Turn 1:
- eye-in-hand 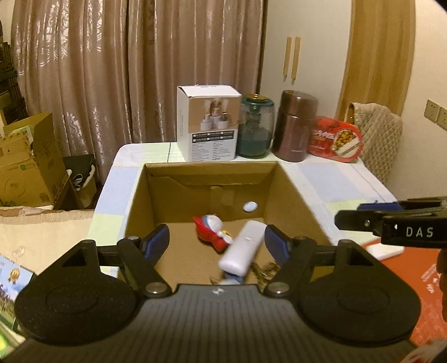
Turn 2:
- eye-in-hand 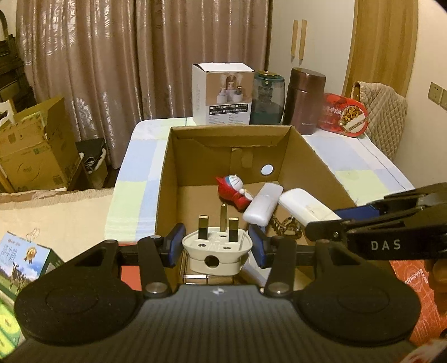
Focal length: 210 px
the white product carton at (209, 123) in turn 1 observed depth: 48.3 cm
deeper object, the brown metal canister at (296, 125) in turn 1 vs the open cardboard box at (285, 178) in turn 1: the brown metal canister
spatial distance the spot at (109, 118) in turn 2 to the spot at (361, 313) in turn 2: 165.7 cm
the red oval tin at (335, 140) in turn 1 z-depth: 59.6 cm
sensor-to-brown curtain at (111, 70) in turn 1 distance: 113.1 cm
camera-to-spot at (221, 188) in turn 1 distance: 33.7 cm
